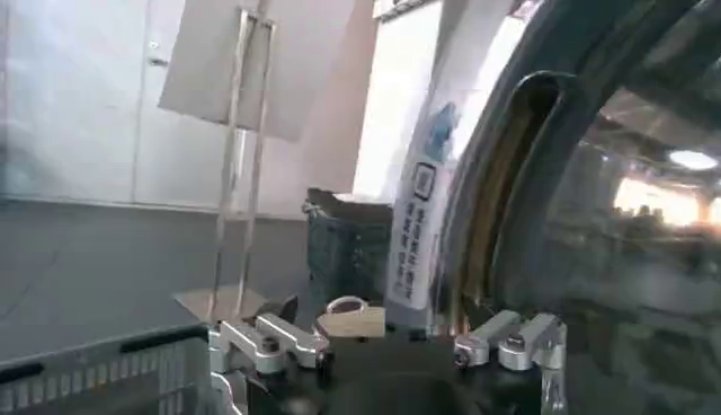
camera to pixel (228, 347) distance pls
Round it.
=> 0.15 m
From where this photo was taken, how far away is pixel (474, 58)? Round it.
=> 0.21 m
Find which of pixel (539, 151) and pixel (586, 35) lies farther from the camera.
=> Pixel (539, 151)
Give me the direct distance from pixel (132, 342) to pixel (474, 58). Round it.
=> 0.67 m
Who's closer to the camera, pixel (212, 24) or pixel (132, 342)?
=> Pixel (132, 342)
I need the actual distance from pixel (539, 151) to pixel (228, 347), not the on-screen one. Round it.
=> 0.19 m
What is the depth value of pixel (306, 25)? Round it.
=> 1.23 m
